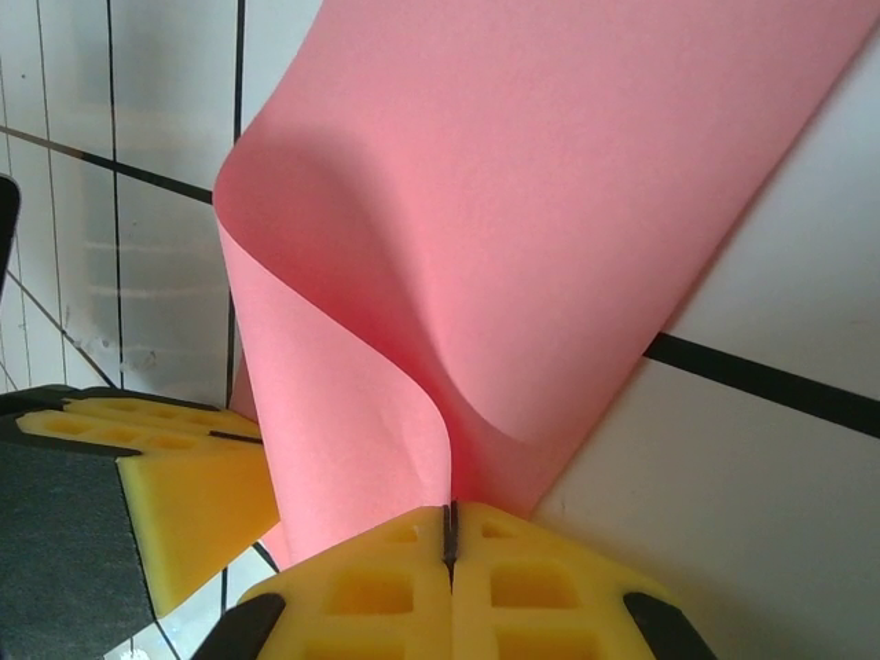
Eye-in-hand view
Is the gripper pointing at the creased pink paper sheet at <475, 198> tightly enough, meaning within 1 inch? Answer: No
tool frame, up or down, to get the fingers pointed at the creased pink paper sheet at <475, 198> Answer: up
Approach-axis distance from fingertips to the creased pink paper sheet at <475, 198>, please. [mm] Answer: 22
